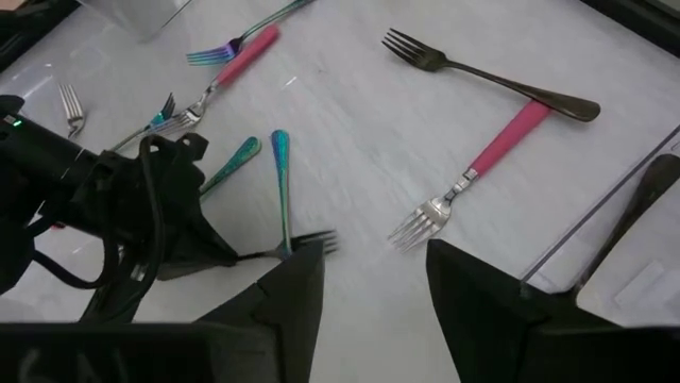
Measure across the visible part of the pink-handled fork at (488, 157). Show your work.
Real span ≈ 18.1 cm
Edge pixels: (398, 248), (542, 104)
Span in the image = √((542 − 398)² + (248 − 104)²) = 204 px
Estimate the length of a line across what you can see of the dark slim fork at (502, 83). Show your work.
Real span ≈ 21.3 cm
Edge pixels: (383, 40), (595, 117)
Span in the image = √((595 − 383)² + (117 − 40)²) = 226 px
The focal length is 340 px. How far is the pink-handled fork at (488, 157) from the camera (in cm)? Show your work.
Depth = focal length × real span ÷ span in the image = 340 × 18.1 ÷ 204 = 30.2 cm
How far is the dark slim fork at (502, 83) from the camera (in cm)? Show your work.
Depth = focal length × real span ÷ span in the image = 340 × 21.3 ÷ 226 = 32.0 cm
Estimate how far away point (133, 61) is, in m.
0.47
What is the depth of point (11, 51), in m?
0.53
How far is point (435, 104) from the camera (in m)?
0.34
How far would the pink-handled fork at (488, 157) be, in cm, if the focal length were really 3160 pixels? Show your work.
Depth = focal length × real span ÷ span in the image = 3160 × 18.1 ÷ 204 = 280.4 cm
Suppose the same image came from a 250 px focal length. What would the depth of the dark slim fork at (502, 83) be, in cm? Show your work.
Depth = focal length × real span ÷ span in the image = 250 × 21.3 ÷ 226 = 23.6 cm
